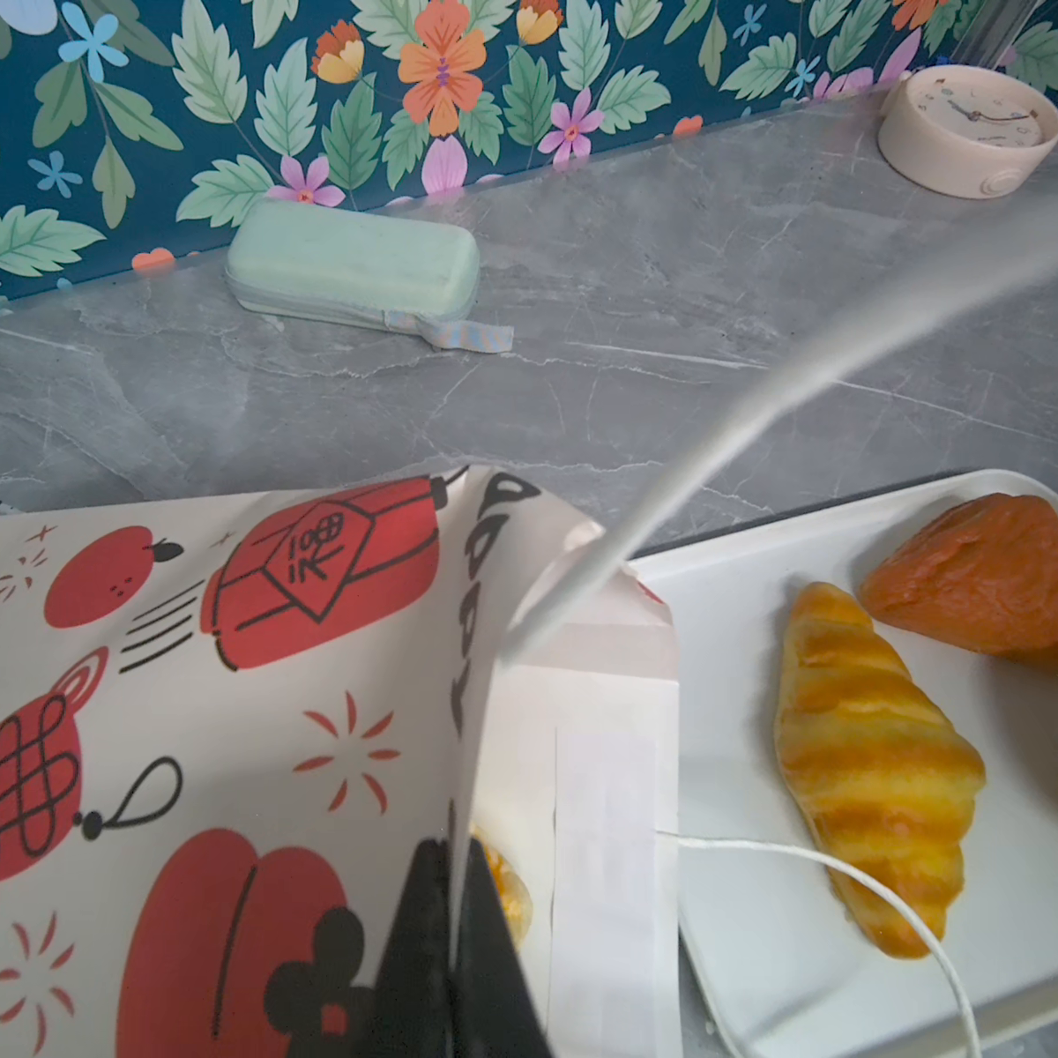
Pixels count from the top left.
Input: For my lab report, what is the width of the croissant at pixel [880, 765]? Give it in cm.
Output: 7.3 cm
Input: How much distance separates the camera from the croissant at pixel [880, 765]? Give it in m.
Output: 0.245 m
